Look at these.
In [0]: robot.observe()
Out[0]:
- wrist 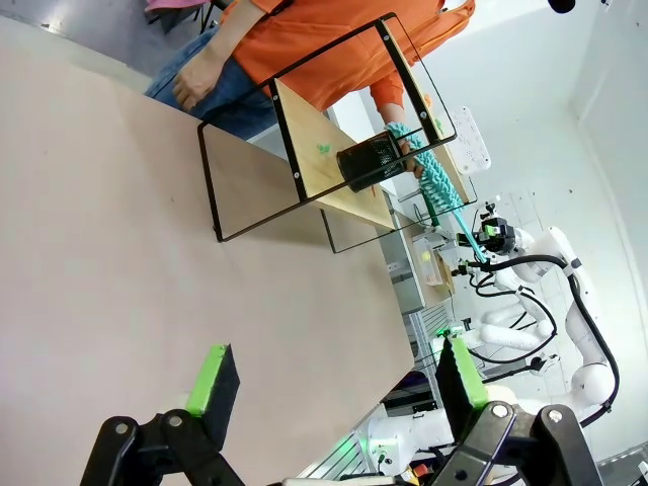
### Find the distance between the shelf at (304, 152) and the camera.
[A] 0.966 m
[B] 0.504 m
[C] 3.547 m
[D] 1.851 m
[B] 0.504 m

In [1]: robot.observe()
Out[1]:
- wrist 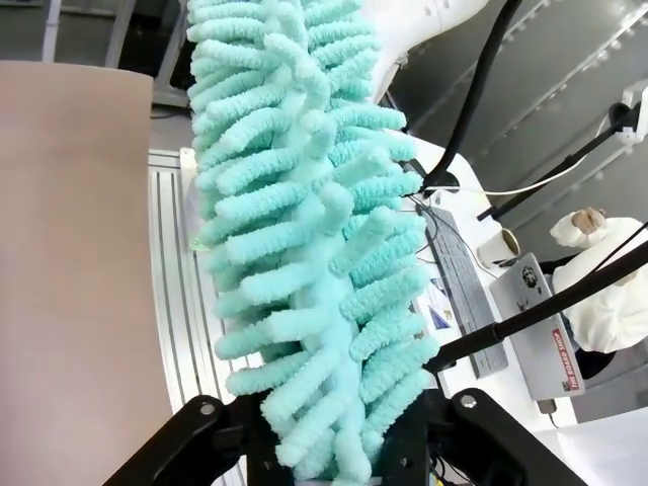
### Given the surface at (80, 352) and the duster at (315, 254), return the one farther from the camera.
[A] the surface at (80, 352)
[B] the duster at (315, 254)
[A] the surface at (80, 352)

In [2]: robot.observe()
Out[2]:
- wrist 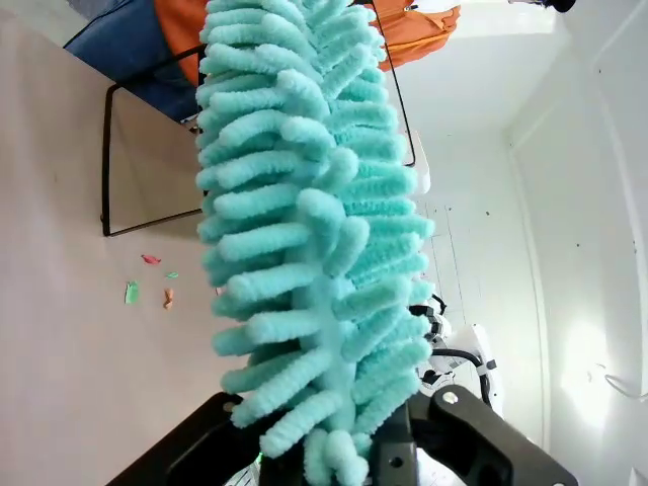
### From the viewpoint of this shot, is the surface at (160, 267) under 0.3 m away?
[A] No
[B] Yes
[A] No

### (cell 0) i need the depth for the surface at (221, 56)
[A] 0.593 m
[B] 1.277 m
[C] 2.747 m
[A] 0.593 m

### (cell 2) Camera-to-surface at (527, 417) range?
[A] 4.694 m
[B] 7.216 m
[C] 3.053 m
[C] 3.053 m

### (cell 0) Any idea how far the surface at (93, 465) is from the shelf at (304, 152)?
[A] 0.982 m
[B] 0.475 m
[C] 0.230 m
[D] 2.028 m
[B] 0.475 m

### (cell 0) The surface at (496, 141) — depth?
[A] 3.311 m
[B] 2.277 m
[A] 3.311 m

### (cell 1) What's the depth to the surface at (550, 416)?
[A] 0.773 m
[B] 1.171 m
[A] 0.773 m

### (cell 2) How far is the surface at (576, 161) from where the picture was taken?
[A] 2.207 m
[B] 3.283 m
[A] 2.207 m

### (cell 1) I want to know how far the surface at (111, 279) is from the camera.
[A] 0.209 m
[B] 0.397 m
[B] 0.397 m

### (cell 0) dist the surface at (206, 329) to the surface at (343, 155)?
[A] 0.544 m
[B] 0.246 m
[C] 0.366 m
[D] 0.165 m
[C] 0.366 m

